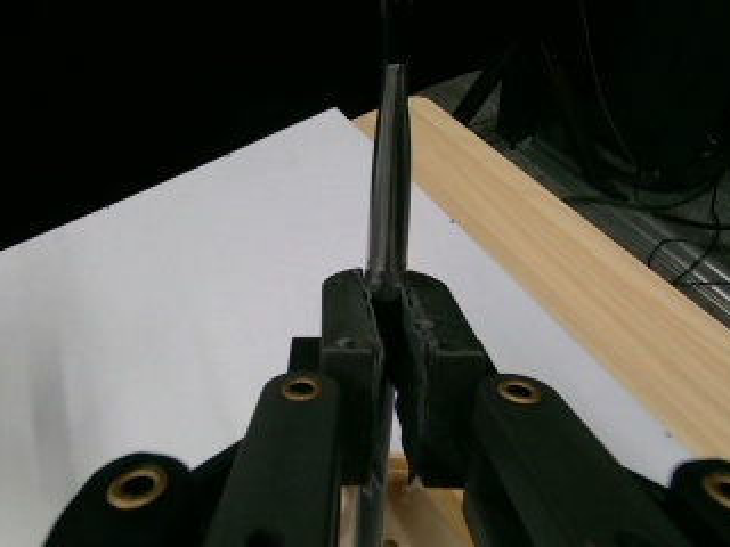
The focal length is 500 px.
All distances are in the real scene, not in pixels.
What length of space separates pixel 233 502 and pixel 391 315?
58 millimetres

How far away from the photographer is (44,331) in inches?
14.66

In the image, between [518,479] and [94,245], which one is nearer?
[518,479]

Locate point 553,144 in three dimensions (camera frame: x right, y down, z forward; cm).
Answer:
(53.4, -36.8, 145.2)

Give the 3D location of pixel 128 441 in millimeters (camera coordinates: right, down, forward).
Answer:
(-153, 109, 309)

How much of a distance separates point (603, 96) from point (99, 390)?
1.32 metres

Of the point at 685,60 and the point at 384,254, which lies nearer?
the point at 384,254

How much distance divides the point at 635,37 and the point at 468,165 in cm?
94.2

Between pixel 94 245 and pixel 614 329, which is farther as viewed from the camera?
pixel 94 245

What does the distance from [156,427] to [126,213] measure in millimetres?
226

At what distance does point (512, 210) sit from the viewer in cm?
43.3

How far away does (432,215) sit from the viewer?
40.7 centimetres

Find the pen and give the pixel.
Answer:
[391, 172]

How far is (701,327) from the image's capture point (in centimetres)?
34.9

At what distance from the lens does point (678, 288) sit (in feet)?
3.83

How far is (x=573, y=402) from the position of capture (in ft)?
0.99

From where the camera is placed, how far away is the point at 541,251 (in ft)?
1.32

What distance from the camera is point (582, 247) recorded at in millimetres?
402
